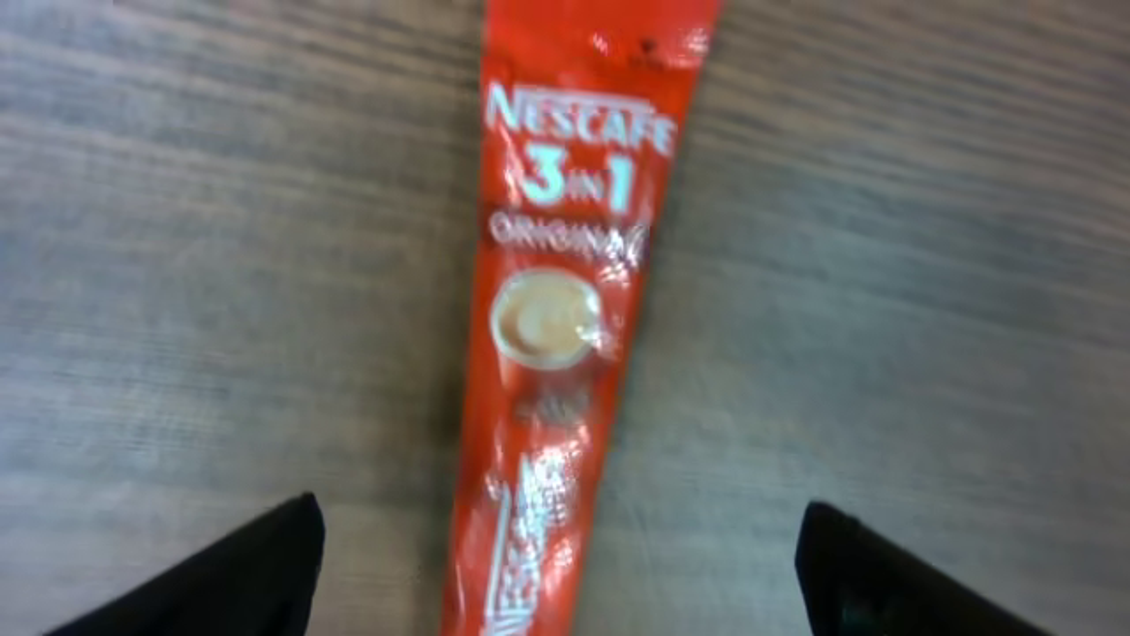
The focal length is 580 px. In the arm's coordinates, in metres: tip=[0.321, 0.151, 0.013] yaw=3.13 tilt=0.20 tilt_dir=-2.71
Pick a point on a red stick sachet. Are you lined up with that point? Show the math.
Red stick sachet: pixel (590, 60)
Spot straight below the gripper: (547, 482)
Offset right in the image ≈ 0.007 m
Offset up in the image ≈ 0.072 m
Image right, in the arm's axes = (cos(yaw), sin(yaw)) = (cos(3.13), sin(3.13)) = (-1.000, 0.012)
Image up, in the arm's axes = (-sin(yaw), cos(yaw)) = (-0.012, -1.000)
Move = offset right * image right + offset up * image up = 0.007 * (-1.000, 0.012) + 0.072 * (-0.012, -1.000) = (-0.008, -0.072) m
Goal = tip + move = (0.321, 0.151) + (-0.008, -0.072) = (0.313, 0.079) m
Length of the move = sqrt((-0.008)^2 + (-0.072)^2) = 0.072 m
Lined up (within 0.02 m)? 0.072 >= 0.02, so no
